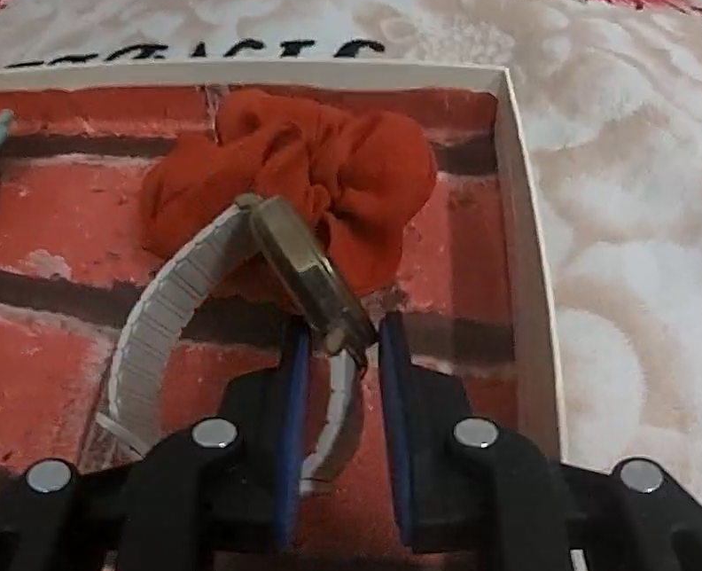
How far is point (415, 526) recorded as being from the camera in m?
0.07

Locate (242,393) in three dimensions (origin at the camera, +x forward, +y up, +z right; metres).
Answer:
(0.094, -0.019, -0.019)

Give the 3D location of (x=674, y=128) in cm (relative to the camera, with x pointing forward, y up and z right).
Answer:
(19.6, 6.1, 13.9)

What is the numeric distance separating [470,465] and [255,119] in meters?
0.14

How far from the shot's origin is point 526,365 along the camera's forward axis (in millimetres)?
146

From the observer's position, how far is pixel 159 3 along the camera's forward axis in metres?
0.31

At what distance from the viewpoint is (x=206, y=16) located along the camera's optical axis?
29.3 centimetres

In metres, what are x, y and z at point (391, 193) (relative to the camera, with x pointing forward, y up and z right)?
(0.164, 0.028, 0.012)

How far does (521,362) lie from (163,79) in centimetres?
18.1

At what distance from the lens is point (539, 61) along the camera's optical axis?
0.23 metres

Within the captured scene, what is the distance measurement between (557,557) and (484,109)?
183mm

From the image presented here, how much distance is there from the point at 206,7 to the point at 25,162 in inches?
6.15

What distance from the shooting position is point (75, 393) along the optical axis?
156 millimetres

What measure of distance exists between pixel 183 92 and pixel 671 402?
0.22 m

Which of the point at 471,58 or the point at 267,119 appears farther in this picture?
the point at 471,58

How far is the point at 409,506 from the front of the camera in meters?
0.07

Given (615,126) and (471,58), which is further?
(471,58)

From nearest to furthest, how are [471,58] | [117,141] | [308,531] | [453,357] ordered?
1. [308,531]
2. [453,357]
3. [117,141]
4. [471,58]

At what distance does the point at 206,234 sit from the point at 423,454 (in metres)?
0.08

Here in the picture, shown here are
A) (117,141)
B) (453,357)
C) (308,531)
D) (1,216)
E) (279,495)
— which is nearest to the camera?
(279,495)

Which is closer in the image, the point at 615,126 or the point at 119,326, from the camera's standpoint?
the point at 119,326

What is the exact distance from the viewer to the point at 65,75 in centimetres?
21.6

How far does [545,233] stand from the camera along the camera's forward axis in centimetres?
18.2
